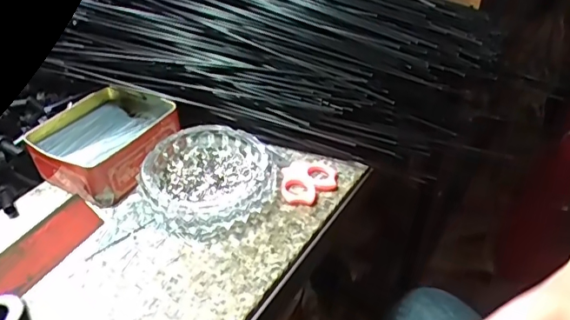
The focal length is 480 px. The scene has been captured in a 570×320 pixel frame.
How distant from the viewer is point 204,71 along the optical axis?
50.0 centimetres

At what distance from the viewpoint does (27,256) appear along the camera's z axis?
1.269ft

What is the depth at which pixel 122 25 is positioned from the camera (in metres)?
0.52

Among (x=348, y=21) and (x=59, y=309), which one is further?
(x=348, y=21)

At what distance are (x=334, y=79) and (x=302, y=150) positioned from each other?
80 mm

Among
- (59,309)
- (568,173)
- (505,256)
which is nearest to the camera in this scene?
(59,309)

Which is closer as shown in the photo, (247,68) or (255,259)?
(255,259)

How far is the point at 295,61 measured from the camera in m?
0.49

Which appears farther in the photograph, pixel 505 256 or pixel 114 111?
pixel 505 256

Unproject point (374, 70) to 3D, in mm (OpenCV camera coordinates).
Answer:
(90, -90, 485)

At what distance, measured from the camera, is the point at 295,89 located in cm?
48.9

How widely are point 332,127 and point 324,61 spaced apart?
0.226ft

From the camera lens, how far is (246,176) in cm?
46.2

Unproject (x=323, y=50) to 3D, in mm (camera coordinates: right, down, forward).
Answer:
(39, -112, 493)

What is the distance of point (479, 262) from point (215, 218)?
1.06 metres

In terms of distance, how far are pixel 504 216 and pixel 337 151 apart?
0.86 m

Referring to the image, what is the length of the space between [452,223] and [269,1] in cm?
90.8

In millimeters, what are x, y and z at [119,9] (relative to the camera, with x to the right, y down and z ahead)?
(-178, -162, 518)

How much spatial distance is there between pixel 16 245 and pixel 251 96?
0.25m

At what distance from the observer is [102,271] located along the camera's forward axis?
1.287 ft

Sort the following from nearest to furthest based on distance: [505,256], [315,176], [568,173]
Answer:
[315,176] < [568,173] < [505,256]

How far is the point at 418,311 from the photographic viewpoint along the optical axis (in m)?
0.53

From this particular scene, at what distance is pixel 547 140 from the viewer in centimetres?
95.3
